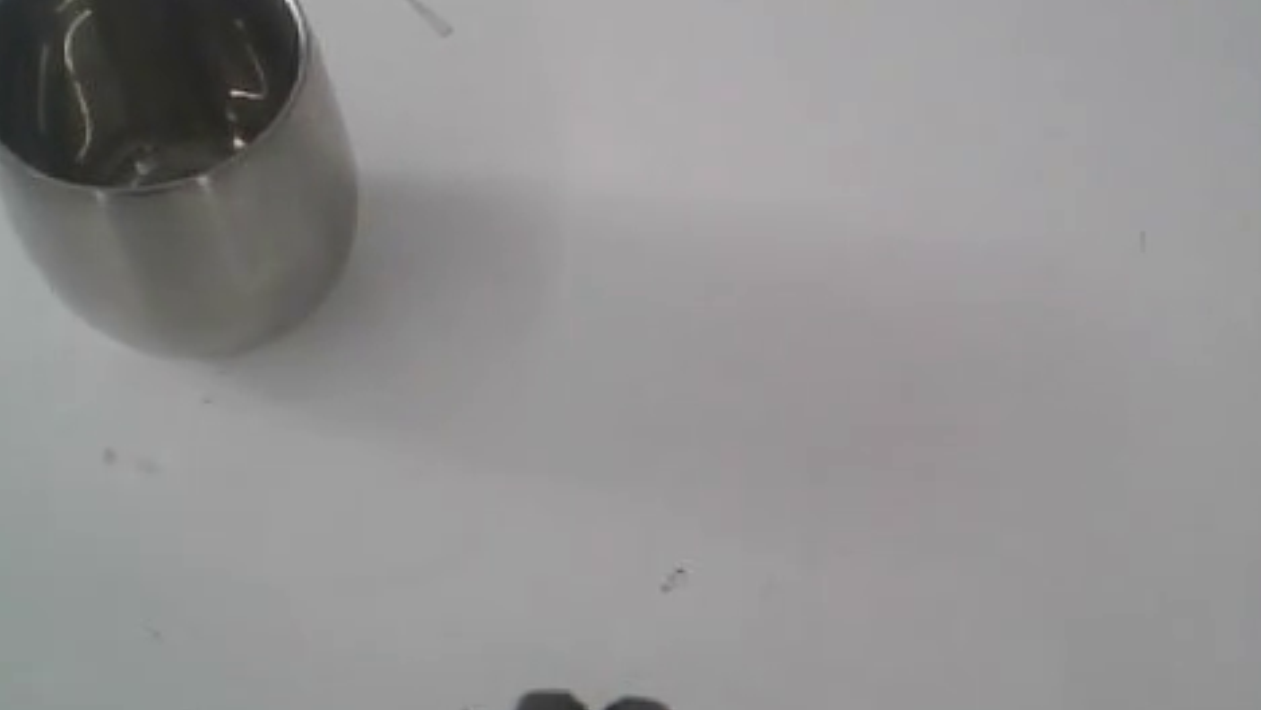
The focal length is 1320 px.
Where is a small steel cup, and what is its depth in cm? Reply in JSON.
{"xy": [143, 76], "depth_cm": 33.1}
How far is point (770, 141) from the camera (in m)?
0.385
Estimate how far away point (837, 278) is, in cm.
36.5
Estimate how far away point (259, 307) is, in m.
0.319
